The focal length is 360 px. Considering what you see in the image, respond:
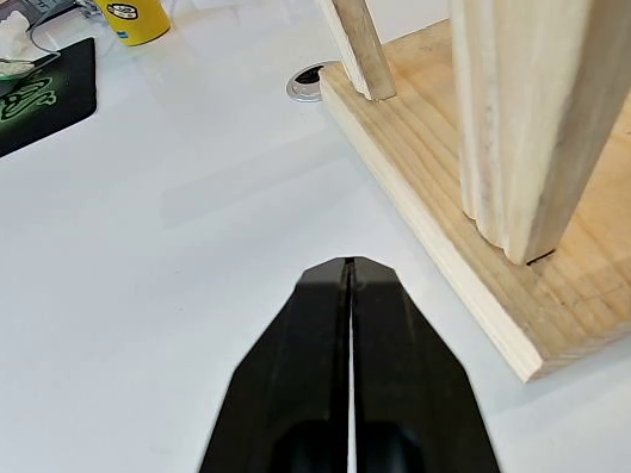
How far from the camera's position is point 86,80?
454mm

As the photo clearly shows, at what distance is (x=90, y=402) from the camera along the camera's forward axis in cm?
17.5

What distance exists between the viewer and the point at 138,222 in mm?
252

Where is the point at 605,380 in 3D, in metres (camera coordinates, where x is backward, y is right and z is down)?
(-0.120, 0.104, 0.052)

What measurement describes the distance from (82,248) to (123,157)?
9.6cm

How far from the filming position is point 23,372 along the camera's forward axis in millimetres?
197

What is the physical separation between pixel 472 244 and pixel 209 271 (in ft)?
0.46

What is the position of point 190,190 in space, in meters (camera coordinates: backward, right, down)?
(-0.260, -0.086, -0.032)

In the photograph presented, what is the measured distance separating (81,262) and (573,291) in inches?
10.46

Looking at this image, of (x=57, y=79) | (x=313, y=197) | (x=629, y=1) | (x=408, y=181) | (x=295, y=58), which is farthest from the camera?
(x=57, y=79)

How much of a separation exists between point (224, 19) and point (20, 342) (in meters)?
0.43

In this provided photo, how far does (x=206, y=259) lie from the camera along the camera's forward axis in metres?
0.21

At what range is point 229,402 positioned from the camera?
0.06 metres

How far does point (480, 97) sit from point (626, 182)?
0.09 meters

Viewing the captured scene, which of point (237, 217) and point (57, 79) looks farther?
point (57, 79)

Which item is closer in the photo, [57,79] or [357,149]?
[357,149]

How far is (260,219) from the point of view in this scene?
222 millimetres

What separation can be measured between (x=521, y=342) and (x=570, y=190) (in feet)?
0.17

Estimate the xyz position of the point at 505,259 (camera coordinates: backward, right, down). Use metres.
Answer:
(-0.133, 0.073, 0.009)

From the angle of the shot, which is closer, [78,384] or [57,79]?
[78,384]

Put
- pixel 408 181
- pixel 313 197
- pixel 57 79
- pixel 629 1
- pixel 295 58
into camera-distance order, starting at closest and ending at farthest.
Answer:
1. pixel 629 1
2. pixel 408 181
3. pixel 313 197
4. pixel 295 58
5. pixel 57 79

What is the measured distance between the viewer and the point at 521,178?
97 mm

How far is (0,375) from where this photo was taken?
0.20 m
